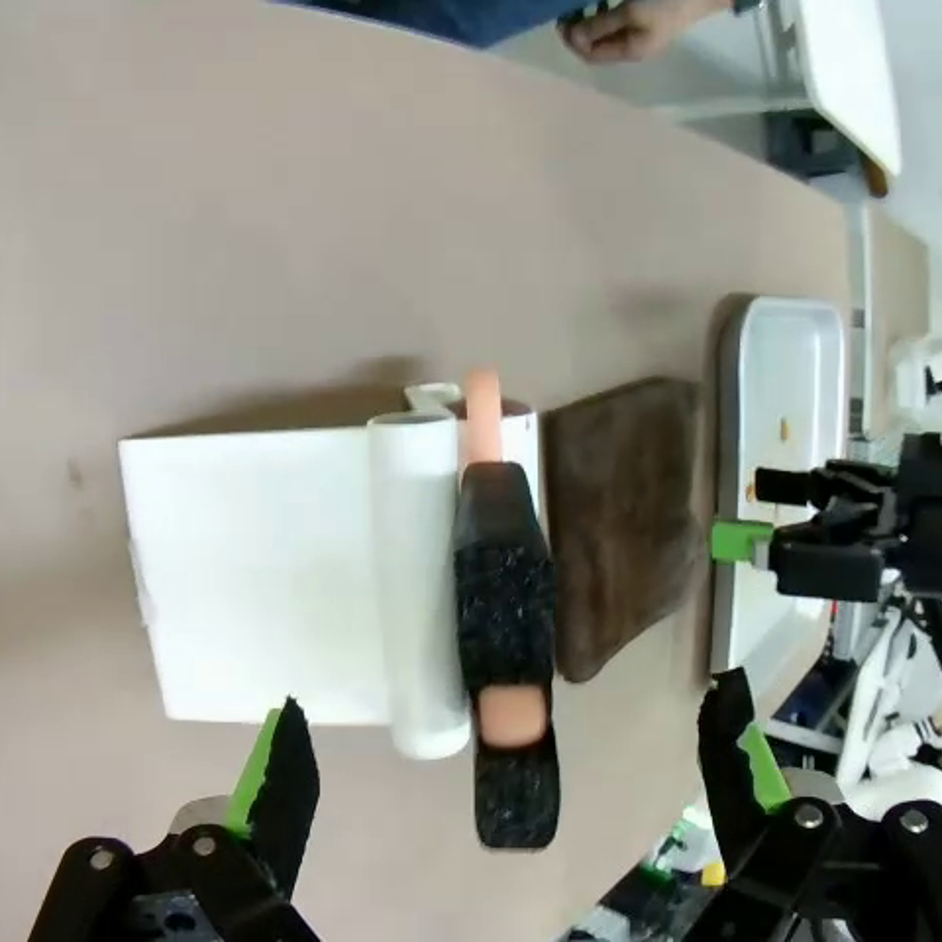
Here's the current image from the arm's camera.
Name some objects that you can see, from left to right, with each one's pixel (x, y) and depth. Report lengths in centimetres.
1. white paper roll: [413, 456]; 19.6 cm
2. orange paper piece: [483, 442]; 24.1 cm
3. black brush: [503, 564]; 14.3 cm
4. brown leather pouch: [628, 546]; 43.0 cm
5. white tray: [782, 373]; 61.8 cm

